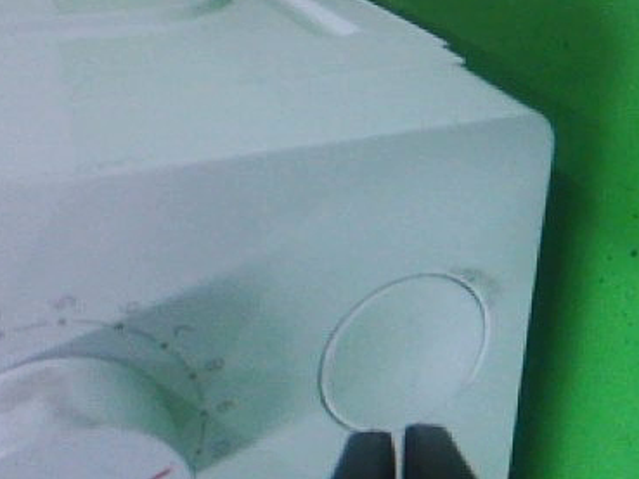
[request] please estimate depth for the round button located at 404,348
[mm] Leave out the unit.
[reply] 154
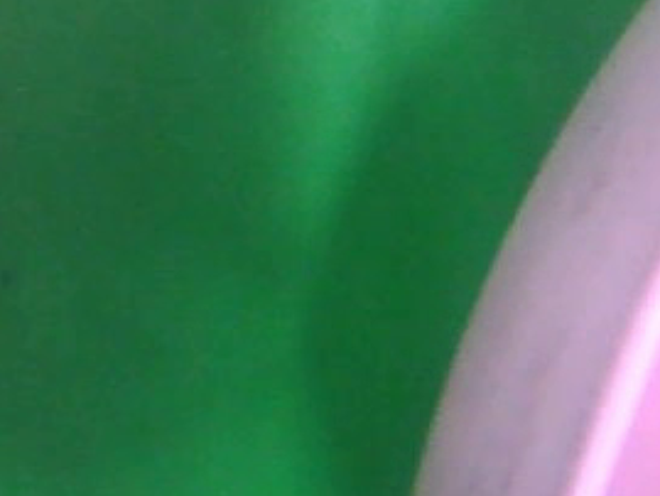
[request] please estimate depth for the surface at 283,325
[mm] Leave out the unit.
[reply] 164
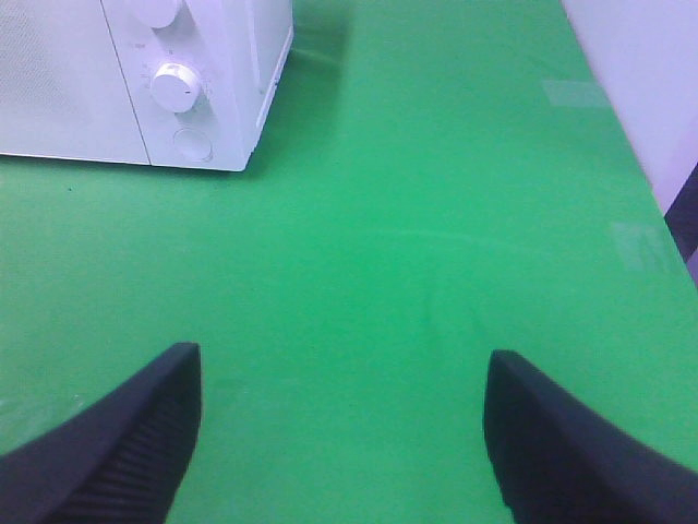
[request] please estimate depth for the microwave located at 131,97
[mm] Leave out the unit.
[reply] 473
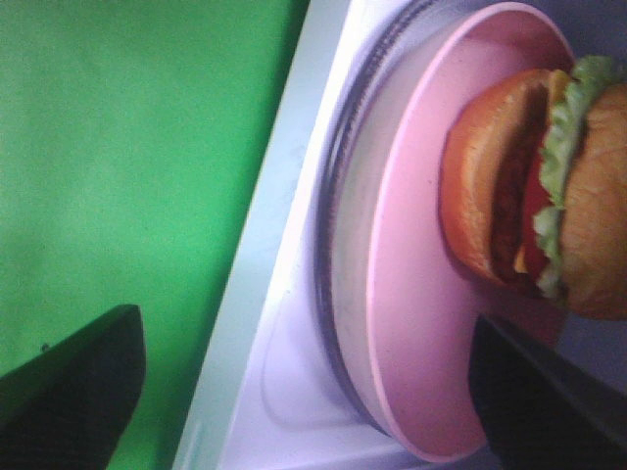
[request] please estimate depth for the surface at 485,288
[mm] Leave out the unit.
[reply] 263
